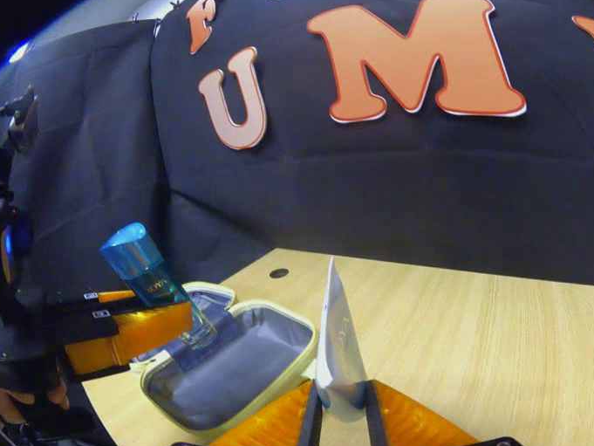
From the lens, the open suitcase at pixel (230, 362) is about 449 mm away.
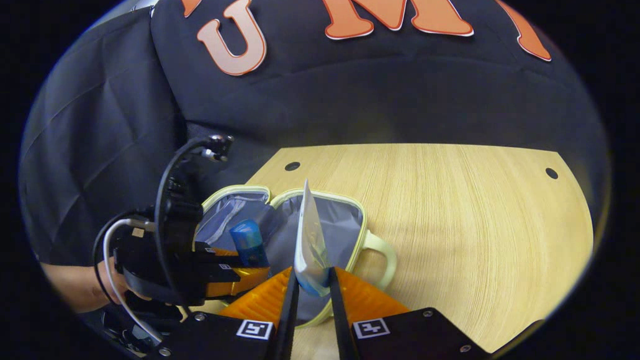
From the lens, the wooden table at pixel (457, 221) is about 329 mm away.
